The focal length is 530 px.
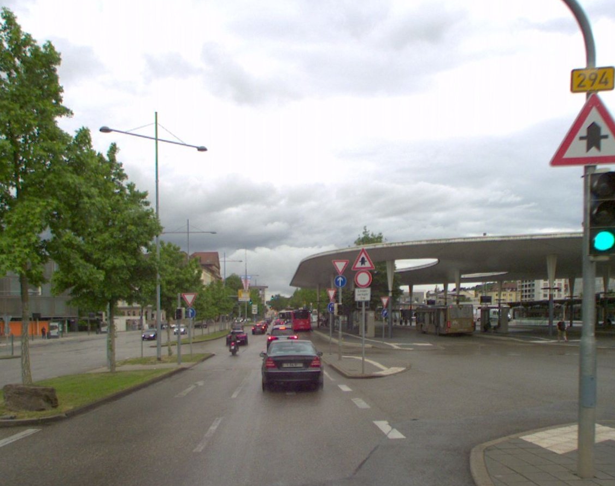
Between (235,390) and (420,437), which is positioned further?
(235,390)

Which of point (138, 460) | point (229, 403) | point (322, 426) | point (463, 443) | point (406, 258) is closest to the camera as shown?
point (138, 460)

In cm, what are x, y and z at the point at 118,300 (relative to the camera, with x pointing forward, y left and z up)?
(1984, 729, -217)

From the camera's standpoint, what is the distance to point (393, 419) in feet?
30.2

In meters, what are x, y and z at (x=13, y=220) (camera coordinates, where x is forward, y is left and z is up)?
(11.09, 6.26, 0.46)

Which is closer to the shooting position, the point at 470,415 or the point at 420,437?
the point at 420,437

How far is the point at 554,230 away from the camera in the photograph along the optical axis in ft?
132

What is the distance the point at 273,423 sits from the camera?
29.2ft

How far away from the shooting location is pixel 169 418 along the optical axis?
9461mm

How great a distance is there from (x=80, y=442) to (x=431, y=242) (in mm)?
37759

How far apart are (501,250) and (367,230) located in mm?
20018

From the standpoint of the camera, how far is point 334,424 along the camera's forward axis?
340 inches

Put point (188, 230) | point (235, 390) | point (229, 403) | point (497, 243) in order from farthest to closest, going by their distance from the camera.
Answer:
point (188, 230), point (497, 243), point (235, 390), point (229, 403)

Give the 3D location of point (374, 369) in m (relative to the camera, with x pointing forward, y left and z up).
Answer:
(19.98, -2.51, -4.79)

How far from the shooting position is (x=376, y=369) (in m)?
20.0

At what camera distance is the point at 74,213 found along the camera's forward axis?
1311cm

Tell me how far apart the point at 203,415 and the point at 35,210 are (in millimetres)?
5626

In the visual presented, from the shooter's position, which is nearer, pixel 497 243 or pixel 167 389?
pixel 167 389

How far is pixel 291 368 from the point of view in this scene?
516 inches

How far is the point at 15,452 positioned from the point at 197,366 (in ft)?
59.7

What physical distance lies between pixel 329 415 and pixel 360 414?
0.58m

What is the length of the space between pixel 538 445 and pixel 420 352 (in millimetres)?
24543

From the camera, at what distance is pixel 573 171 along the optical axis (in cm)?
592
